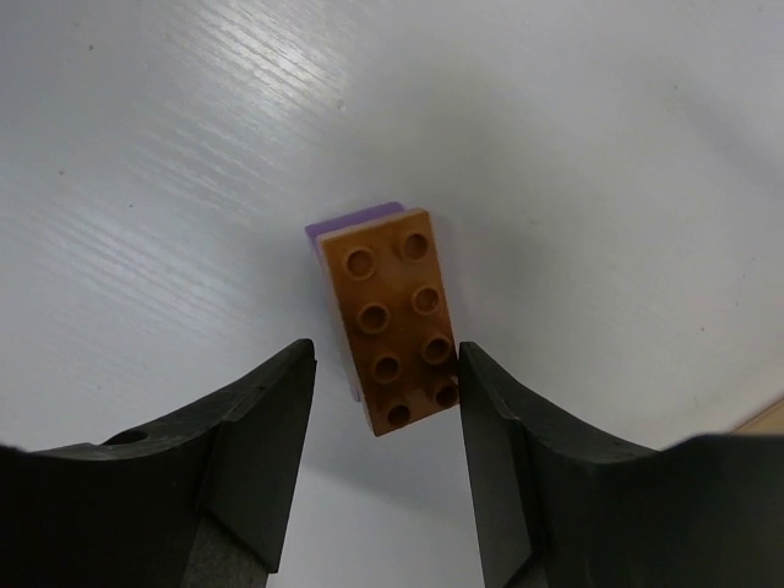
Is my end effector aligned on the orange-brown lego at (382, 262) inside 0.01 meters? no
the depth at the orange-brown lego at (382, 262)? Approximately 0.135 meters.
